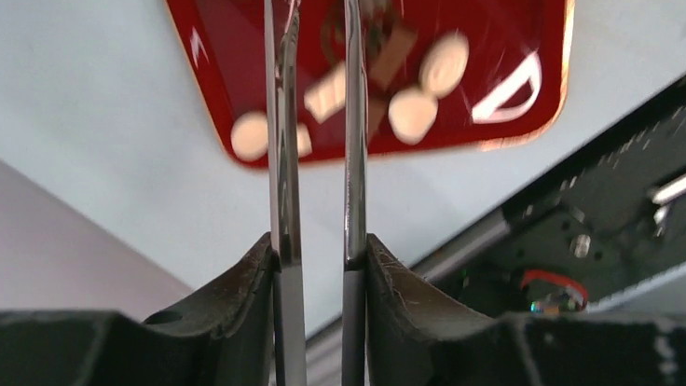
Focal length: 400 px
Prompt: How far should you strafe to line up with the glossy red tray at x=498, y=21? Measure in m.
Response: 0.109 meters right

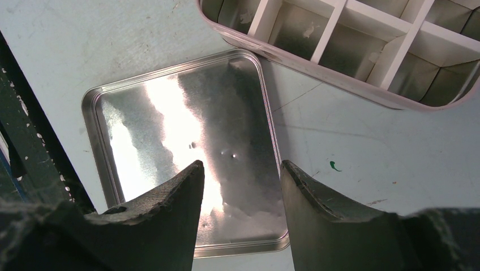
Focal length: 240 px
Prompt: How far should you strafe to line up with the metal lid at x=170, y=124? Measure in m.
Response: 0.070 meters left

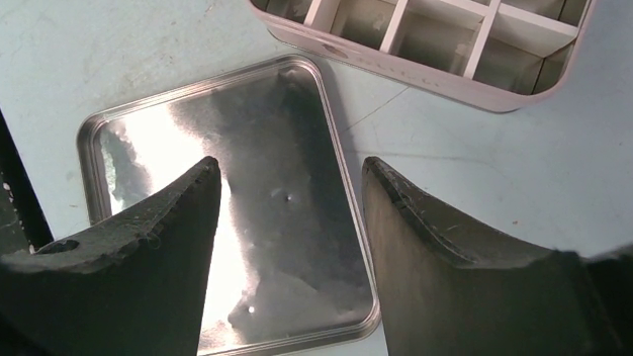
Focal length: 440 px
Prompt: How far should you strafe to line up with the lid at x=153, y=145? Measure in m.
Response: 0.099 meters left

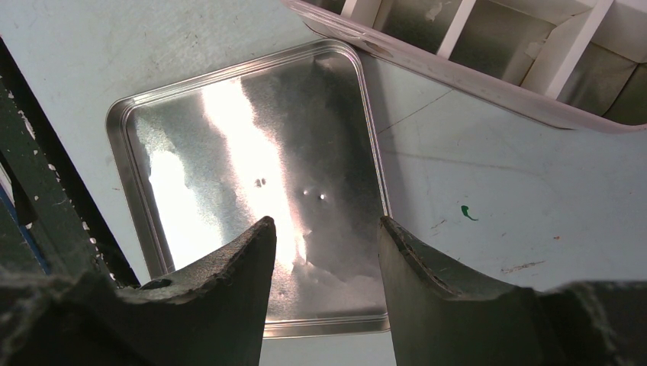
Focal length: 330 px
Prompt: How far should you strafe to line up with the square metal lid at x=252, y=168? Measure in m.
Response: 0.050 meters left

